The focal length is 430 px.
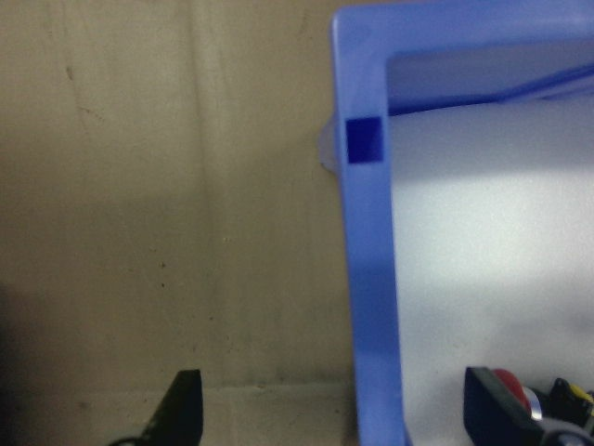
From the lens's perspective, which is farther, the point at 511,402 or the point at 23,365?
the point at 23,365

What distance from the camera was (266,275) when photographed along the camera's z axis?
0.780 feet

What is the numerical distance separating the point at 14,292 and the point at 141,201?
0.090 metres

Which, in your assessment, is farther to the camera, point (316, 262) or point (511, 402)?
point (316, 262)

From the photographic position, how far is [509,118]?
0.209 metres

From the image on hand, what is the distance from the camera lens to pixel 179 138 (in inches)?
8.92

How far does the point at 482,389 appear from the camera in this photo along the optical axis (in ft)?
0.430

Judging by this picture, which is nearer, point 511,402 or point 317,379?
point 511,402

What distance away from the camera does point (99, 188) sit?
231 millimetres

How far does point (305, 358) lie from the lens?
24.4cm

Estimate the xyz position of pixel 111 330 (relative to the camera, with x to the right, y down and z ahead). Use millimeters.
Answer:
(-106, 61, 241)

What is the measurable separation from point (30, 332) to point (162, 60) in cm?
16.8

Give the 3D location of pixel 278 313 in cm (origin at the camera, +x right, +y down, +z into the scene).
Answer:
(-1.2, 5.1, 24.1)

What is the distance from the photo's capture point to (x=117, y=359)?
24.4 centimetres

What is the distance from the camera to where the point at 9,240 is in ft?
0.771

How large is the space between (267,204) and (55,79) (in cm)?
12.8

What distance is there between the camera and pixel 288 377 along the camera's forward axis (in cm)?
24.5

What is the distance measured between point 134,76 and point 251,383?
0.179 meters

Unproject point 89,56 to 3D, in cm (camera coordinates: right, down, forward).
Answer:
(-10.9, -8.5, 22.0)

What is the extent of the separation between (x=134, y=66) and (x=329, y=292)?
0.158m

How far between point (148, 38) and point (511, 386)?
240 millimetres
